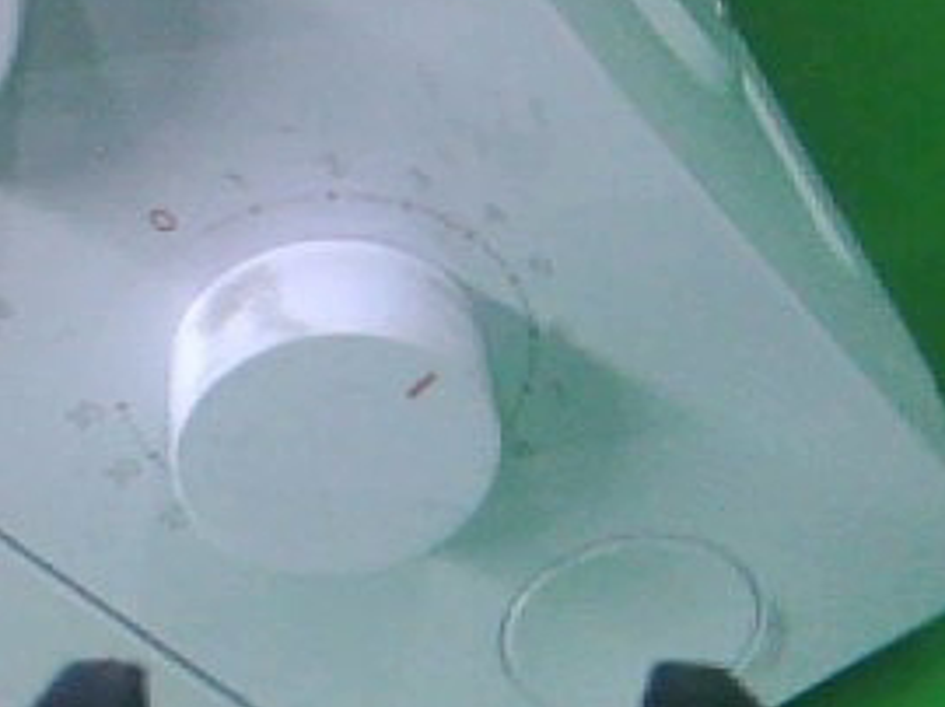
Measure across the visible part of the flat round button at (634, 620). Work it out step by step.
True size ~ 3.5 cm
Opposite edges: (504, 668), (750, 578)
Apparent size = sqrt((750 - 504)**2 + (668 - 578)**2) = 262 px
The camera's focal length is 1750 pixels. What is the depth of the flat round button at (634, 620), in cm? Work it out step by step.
Distance = focal length * true size / apparent size = 1750 * 3.5 / 262 = 23.4 cm
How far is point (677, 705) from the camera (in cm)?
11.0
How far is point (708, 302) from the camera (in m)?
0.204
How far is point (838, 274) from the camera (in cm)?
23.3
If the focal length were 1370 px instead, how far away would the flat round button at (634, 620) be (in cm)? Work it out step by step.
Distance = focal length * true size / apparent size = 1370 * 3.5 / 262 = 18.3 cm
